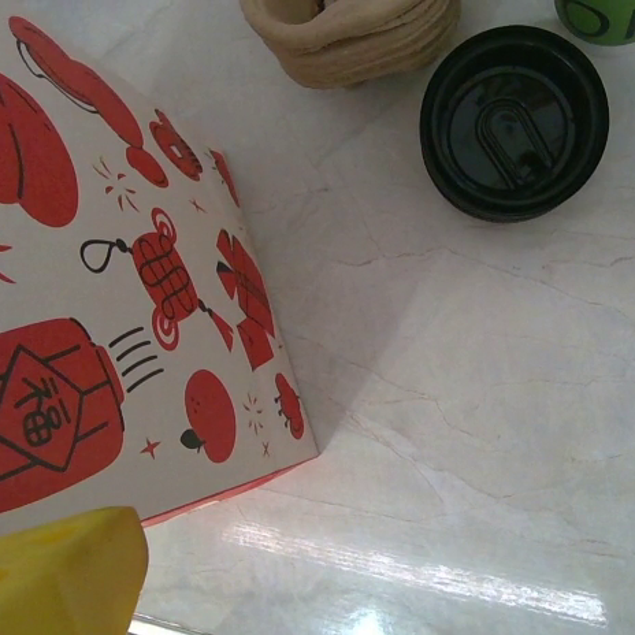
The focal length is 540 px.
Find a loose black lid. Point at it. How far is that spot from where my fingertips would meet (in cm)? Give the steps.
Where the fingertips would meet: at (401, 533), depth ≈ 9.3 cm
Loose black lid: at (513, 121), depth ≈ 27.6 cm
Forward = object depth − fingertip depth = 27.6 − 9.3 = 18.3 cm
Right of the fingertips ≈ 6.1 cm
Down from the fingertips ≈ -14.3 cm
Straight-line distance = √(forward² + right² + down²) = √(18.3² + 6.1² + (-14.3)²) = 24.0 cm
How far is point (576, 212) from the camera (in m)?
0.290
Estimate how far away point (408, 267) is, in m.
0.313
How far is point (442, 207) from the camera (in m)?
0.310
